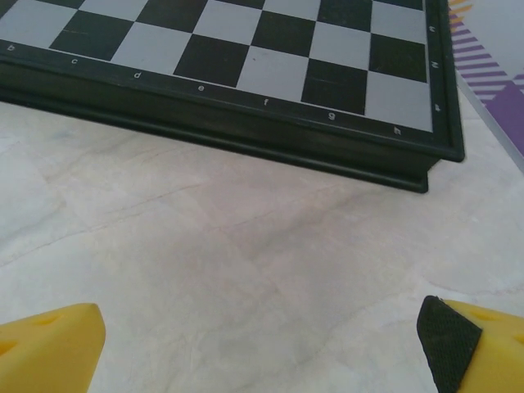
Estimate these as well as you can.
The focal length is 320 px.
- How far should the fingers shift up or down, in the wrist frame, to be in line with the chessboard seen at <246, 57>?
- up by 6.2 centimetres
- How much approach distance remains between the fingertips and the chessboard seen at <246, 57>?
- 15.7 centimetres
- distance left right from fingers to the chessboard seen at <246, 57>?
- left by 1.0 centimetres
